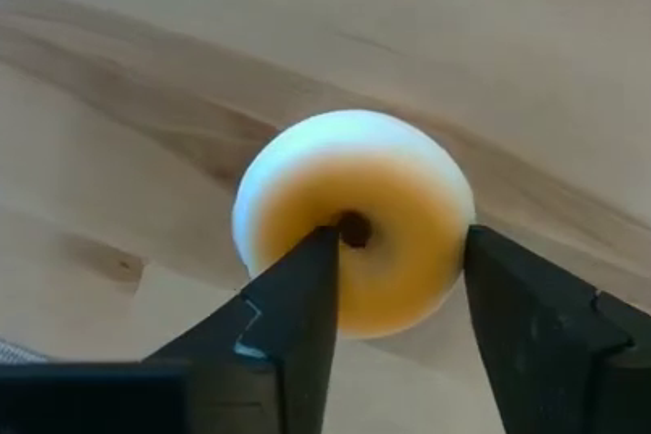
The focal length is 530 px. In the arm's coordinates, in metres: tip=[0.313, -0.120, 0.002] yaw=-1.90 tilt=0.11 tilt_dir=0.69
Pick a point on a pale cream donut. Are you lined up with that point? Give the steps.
Pale cream donut: pixel (352, 165)
Where the gripper would land: (412, 253)
Error right in the image ≈ -0.013 m
Error up in the image ≈ 0.019 m
Image right, in the arm's axes = (cos(yaw), sin(yaw)) = (cos(-1.90), sin(-1.90)) = (-0.323, -0.946)
Image up, in the arm's axes = (-sin(yaw), cos(yaw)) = (0.946, -0.323)
Move = error right * image right + error up * image up = -0.013 * (-0.323, -0.946) + 0.019 * (0.946, -0.323) = (0.022, 0.006) m
Goal = tip + move = (0.313, -0.120) + (0.022, 0.006) = (0.335, -0.114) m
Distance to move = sqrt(0.022^2 + 0.006^2) = 0.023 m
Lined up (within 0.02 m)? 0.023 >= 0.02, so no
